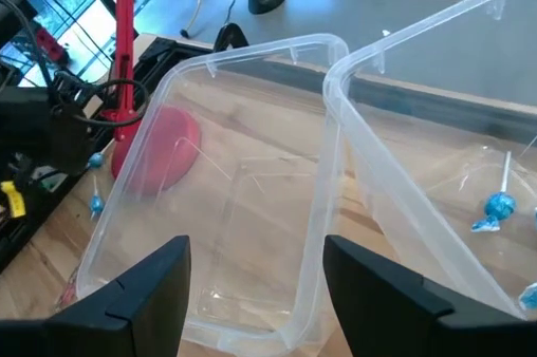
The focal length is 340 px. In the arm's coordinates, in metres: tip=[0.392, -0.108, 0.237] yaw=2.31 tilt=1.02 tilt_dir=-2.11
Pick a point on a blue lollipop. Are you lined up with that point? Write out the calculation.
Blue lollipop: pixel (501, 204)
Going straight down, the gripper lands at: (367, 356)
Error right in the image ≈ 0.135 m
Error up in the image ≈ 0.107 m
Image right, in the arm's axes = (cos(yaw), sin(yaw)) = (cos(2.31), sin(2.31)) = (-0.674, 0.739)
Image up, in the arm's axes = (-sin(yaw), cos(yaw)) = (-0.739, -0.674)
Move = error right × image right + error up × image up = 0.135 × (-0.674, 0.739) + 0.107 × (-0.739, -0.674) = (-0.170, 0.028) m
Target = tip + move = (0.392, -0.108) + (-0.170, 0.028) = (0.222, -0.080) m
Distance to move = √((-0.170)² + 0.028²) = 0.172 m
Lined up (within 0.02 m)? 0.172 ≥ 0.02, so no
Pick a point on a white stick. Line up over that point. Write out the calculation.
White stick: pixel (508, 154)
Going straight down, the gripper lands at: (367, 356)
Error right in the image ≈ 0.162 m
Error up in the image ≈ 0.160 m
Image right, in the arm's axes = (cos(yaw), sin(yaw)) = (cos(2.31), sin(2.31)) = (-0.674, 0.739)
Image up, in the arm's axes = (-sin(yaw), cos(yaw)) = (-0.739, -0.674)
Move = error right × image right + error up × image up = 0.162 × (-0.674, 0.739) + 0.160 × (-0.739, -0.674) = (-0.227, 0.012) m
Target = tip + move = (0.392, -0.108) + (-0.227, 0.012) = (0.165, -0.096) m
Distance to move = √((-0.227)² + 0.012²) = 0.227 m
Lined up before the move (within 0.02 m)? 0.227 ≥ 0.02, so no
